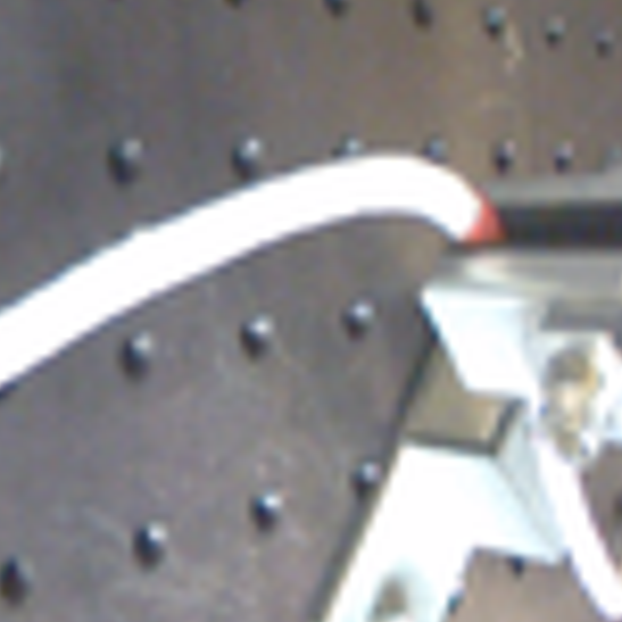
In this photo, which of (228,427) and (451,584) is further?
(451,584)

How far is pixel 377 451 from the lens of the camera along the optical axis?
0.177m

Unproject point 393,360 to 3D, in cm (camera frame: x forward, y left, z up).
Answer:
(18.0, -1.7, -0.8)

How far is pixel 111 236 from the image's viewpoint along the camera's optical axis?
14.1cm

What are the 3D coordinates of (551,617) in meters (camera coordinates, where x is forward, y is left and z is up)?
(0.216, -0.062, -0.059)

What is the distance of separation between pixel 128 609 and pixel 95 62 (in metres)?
0.068

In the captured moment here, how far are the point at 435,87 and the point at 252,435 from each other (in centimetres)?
7.2

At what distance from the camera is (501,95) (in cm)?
20.3

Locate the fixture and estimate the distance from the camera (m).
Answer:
(485, 501), 0.173 m

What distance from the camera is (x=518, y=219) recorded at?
13.9cm

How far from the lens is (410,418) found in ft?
0.593

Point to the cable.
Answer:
(136,269)

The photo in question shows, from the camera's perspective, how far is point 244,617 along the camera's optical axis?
0.157 metres

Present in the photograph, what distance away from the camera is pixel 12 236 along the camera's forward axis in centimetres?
13.0

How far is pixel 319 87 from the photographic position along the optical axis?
16.8 centimetres

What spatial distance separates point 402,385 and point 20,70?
0.091 meters

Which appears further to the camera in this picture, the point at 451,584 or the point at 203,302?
the point at 451,584

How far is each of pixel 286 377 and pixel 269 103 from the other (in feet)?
0.125

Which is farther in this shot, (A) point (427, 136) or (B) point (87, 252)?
(A) point (427, 136)
